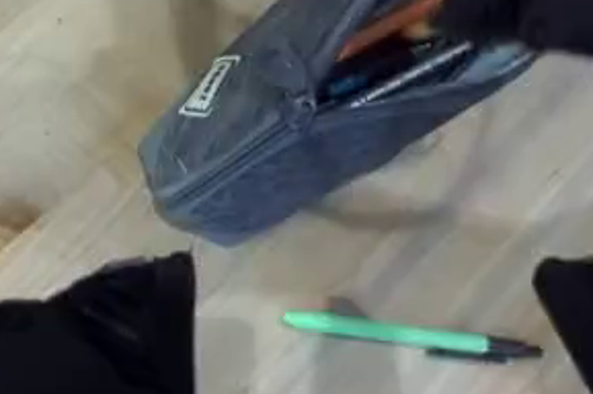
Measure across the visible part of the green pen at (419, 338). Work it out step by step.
True size ≈ 14.5 cm
Edges: (283, 319), (539, 356)
Apparent size = √((539 − 283)² + (356 − 319)²) = 259 px
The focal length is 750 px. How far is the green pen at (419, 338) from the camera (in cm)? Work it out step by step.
Distance = focal length × true size / apparent size = 750 × 14.5 / 259 = 42.0 cm
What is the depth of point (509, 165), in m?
0.441
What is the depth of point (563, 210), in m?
0.440
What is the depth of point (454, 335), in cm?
40.5
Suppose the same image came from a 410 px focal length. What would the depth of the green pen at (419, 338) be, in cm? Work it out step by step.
Distance = focal length × true size / apparent size = 410 × 14.5 / 259 = 23.0 cm
